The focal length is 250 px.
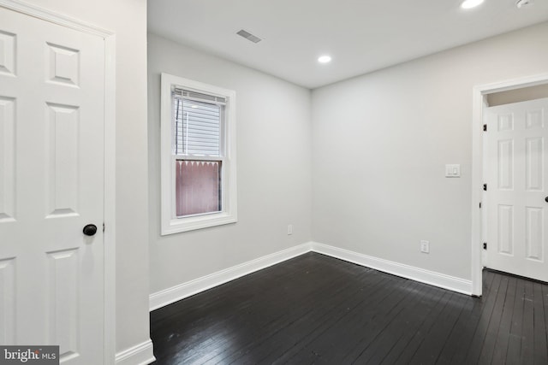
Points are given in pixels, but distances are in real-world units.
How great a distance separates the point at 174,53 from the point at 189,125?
707 mm

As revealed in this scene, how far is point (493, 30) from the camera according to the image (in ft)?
7.71

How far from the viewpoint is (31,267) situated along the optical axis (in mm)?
1341

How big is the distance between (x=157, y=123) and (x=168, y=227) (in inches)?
39.9

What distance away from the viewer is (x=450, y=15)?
83.8 inches

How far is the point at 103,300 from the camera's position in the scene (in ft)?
5.06

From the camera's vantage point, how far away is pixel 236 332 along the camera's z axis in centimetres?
203

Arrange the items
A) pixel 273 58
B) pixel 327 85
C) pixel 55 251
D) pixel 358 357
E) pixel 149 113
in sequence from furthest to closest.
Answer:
pixel 327 85 → pixel 273 58 → pixel 149 113 → pixel 358 357 → pixel 55 251

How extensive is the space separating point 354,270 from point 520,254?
1.94 meters

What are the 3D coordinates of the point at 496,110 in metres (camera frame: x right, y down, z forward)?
(2.76, -0.89, 3.16)

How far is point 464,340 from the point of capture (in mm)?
1911

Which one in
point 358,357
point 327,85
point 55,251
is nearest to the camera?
point 55,251

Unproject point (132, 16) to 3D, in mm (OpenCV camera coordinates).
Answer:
(-911, -1068, 1636)

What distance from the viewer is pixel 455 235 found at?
2.73 metres

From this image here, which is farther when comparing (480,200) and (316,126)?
(316,126)

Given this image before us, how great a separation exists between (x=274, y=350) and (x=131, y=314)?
1012 mm

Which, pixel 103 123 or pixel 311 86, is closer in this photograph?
pixel 103 123

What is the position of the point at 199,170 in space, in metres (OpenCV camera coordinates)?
(-0.84, -0.14, 2.88)

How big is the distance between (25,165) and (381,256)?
3504 millimetres

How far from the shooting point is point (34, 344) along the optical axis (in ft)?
4.45

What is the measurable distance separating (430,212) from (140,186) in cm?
295

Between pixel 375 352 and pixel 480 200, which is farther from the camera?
pixel 480 200

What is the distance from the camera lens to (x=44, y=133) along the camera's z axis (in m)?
1.37
